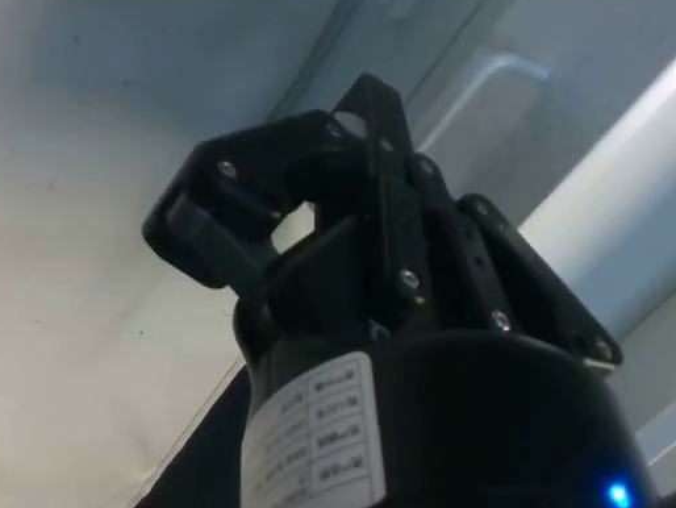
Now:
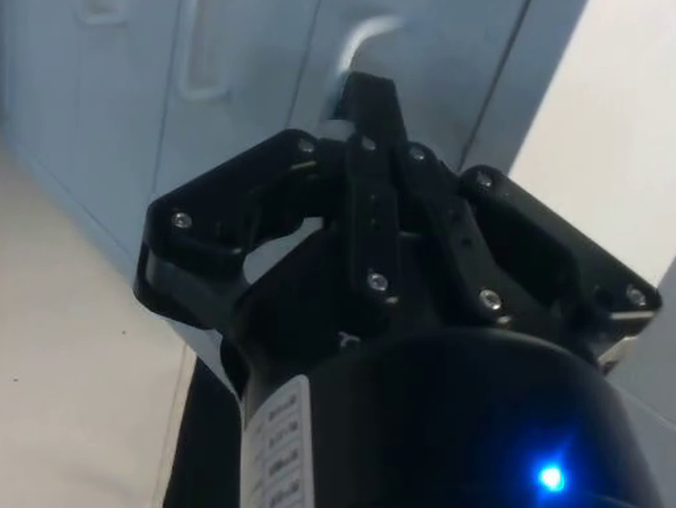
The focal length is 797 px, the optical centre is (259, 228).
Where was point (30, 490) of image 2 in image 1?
[94, 432]
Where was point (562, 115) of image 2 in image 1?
out of view
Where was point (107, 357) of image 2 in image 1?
[206, 331]
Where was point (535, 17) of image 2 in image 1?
out of view
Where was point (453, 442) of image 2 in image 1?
on the gripper
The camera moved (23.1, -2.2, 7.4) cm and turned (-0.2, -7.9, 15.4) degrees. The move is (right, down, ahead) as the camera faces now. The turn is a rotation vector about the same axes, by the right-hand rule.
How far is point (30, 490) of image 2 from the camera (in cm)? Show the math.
Match in image 1: (94, 432)
Lens distortion: small
Without the rotation = (94, 432) rotated by (0.2, 7.9, -15.4) degrees = (263, 448)
Disparity in x = 263 − 30 = 233 px
Pixels from centre = 263 − 259 = 4 px
Depth = (focal length × move right − pixels from centre × move ahead) ÷ disparity = (797 × 23.1 − 4 × 7.4) ÷ 233 = (18410.7 − 29.6) ÷ 233 = 18381.1 ÷ 233 = 78.9 cm
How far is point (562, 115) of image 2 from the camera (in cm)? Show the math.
Match in image 1: out of view, so can't triangulate
Depth ≈ 23.7 cm
